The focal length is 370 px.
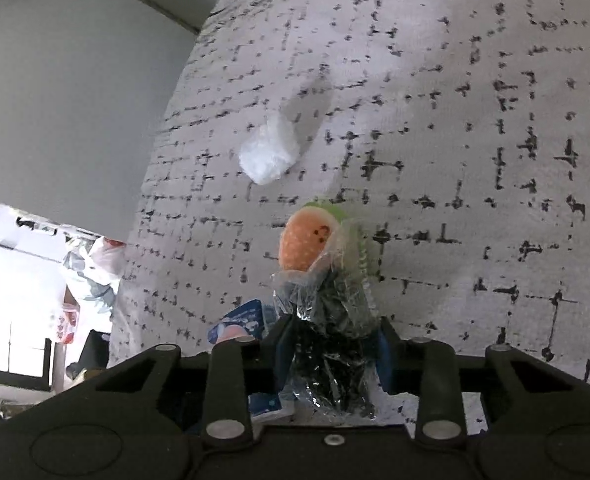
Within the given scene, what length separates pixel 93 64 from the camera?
1.10 meters

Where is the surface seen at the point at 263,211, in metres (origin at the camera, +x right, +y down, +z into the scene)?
(-0.024, -0.021, 0.276)

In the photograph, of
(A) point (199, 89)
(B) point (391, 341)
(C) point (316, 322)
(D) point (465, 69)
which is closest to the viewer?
(B) point (391, 341)

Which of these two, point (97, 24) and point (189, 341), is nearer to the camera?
point (189, 341)

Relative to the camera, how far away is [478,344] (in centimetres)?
13.7

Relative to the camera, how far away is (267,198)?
0.909 ft

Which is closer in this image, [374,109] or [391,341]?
[391,341]

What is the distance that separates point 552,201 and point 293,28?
270 mm

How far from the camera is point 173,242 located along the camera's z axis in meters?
0.36

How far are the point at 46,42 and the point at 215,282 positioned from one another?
1276 millimetres

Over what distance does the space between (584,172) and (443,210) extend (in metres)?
0.07

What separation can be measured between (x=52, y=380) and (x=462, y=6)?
11.074 ft

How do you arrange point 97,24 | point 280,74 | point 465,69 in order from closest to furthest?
point 465,69, point 280,74, point 97,24

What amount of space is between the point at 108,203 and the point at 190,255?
3.609 feet

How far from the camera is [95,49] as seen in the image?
1.08 m

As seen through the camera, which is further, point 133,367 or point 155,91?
point 155,91

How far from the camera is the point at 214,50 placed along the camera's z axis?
407 mm

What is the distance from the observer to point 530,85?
143 mm

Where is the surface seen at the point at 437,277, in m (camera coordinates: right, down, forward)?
(0.067, 0.018, 0.164)

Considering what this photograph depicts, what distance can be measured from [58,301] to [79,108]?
1566mm

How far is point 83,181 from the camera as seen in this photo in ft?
3.82

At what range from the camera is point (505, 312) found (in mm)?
132

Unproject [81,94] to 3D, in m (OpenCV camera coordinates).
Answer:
(-0.785, -0.512, 1.092)
